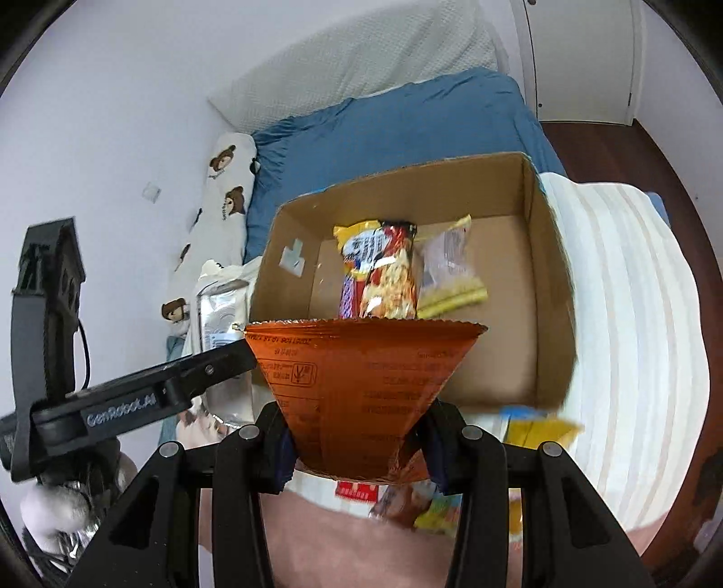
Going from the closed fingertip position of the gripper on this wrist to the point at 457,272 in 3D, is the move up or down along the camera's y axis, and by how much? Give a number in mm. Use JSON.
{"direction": "up", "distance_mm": 72}

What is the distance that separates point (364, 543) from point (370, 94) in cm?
164.3

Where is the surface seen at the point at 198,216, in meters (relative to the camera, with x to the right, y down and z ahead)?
(-0.768, -0.431, 1.133)

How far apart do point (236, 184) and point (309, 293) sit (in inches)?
39.05

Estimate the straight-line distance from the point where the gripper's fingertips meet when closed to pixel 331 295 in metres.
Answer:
0.287

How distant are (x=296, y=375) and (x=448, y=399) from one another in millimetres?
249

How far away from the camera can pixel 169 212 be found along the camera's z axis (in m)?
1.003

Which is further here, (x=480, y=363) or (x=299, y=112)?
(x=299, y=112)

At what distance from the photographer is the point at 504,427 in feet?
0.799

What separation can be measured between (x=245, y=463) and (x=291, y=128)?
1569 millimetres

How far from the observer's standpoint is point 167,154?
3.145 feet

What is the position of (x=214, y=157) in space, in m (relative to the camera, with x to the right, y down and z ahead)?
(-0.749, -0.778, 1.162)

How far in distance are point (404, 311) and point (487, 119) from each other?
0.902 m

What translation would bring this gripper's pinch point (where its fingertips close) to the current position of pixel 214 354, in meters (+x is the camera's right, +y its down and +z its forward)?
(-0.078, -0.011, 0.006)

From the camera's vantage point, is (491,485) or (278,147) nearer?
(491,485)

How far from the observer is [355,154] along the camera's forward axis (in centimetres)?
99.1

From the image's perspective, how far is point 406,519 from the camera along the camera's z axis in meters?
0.261

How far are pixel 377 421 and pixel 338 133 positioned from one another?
1291mm

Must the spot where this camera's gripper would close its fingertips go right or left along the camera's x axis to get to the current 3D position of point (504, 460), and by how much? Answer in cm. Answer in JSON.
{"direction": "right", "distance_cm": 3.8}

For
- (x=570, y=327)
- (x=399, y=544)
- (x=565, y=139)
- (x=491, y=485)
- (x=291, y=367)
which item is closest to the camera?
(x=491, y=485)

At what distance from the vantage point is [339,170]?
0.998 meters

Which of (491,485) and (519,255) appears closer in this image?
(491,485)

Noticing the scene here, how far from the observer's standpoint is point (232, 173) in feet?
3.657

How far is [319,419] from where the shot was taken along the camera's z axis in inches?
3.27

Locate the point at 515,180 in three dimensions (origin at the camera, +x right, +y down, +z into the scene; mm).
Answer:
(176, -141, 253)

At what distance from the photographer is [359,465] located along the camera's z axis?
0.086m

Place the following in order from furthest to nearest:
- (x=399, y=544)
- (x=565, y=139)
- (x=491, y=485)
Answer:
(x=565, y=139) → (x=399, y=544) → (x=491, y=485)
